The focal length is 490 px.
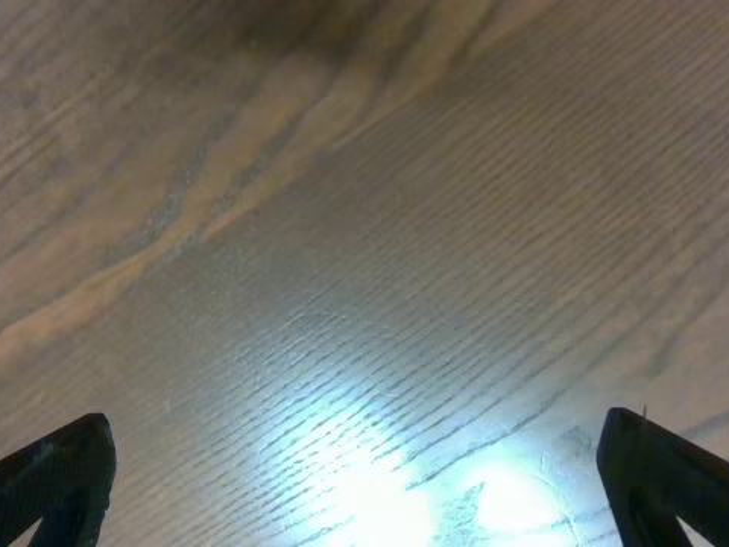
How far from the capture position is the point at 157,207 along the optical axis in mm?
232

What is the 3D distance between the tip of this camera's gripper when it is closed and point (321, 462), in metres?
0.170

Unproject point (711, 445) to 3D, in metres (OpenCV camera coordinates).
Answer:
(0.176, 0.088, 0.253)

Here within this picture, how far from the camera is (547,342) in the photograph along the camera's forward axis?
0.244m

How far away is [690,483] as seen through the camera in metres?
0.072

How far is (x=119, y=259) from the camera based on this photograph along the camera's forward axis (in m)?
0.236

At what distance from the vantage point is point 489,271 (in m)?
0.238

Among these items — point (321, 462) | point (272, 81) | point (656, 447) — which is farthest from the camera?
point (321, 462)

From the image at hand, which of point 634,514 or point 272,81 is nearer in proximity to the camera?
point 634,514

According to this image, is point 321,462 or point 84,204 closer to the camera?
point 84,204

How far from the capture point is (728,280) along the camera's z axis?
0.240 m

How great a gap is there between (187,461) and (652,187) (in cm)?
26.6

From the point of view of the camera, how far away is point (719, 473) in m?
0.069

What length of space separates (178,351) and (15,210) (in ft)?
0.339

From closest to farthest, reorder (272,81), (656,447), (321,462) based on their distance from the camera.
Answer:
(656,447) < (272,81) < (321,462)

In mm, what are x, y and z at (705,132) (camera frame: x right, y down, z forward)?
(158, -65, 230)

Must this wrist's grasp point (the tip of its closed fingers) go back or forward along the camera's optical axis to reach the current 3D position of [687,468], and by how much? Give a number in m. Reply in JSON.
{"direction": "back", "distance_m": 0.022}

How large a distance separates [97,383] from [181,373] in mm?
44

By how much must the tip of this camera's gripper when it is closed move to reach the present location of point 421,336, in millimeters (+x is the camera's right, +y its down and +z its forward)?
(30, -4, 148)

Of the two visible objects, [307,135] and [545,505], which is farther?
[545,505]

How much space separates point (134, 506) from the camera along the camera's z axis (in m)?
0.255

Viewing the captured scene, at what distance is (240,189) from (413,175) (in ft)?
0.268

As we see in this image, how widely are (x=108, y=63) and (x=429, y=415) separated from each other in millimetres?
228

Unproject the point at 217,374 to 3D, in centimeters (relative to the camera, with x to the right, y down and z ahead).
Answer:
(-7.3, 5.0, 24.5)

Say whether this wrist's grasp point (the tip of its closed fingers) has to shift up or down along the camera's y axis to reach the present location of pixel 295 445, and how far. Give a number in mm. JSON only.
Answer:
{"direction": "down", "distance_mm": 53}

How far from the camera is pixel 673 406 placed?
25.0 centimetres

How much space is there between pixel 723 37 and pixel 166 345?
0.298 meters
